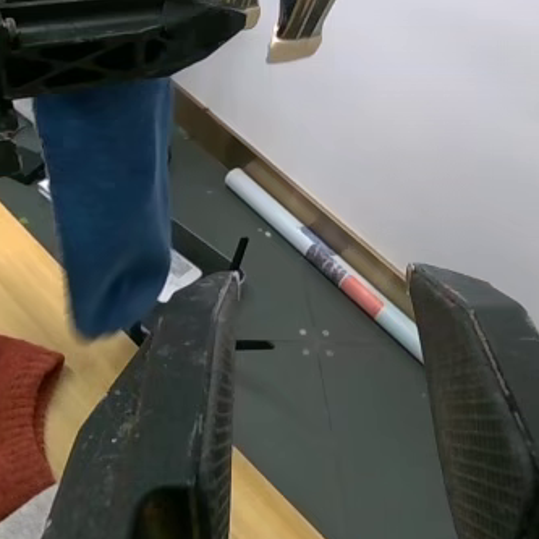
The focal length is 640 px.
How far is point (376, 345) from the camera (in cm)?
114.3
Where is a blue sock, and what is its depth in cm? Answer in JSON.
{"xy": [102, 135], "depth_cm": 21.7}
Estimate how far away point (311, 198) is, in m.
1.283
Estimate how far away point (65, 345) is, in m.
0.331
